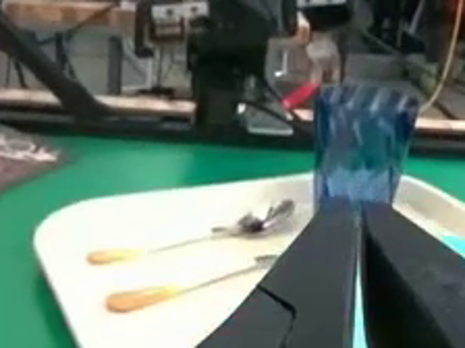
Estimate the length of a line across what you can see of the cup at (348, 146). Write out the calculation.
True size: about 7.5 cm
Opposite edges: (316, 146), (407, 146)
Size in pixels = 407 - 316 = 91 px
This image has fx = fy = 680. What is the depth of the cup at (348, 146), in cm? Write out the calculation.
Depth = focal length * true size / size in pixels = 680 * 7.5 / 91 = 56.0 cm
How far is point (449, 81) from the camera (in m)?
5.01
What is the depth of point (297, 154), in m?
0.78
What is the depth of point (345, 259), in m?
0.08
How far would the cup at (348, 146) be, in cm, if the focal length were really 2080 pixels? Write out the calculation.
Depth = focal length * true size / size in pixels = 2080 * 7.5 / 91 = 171.4 cm
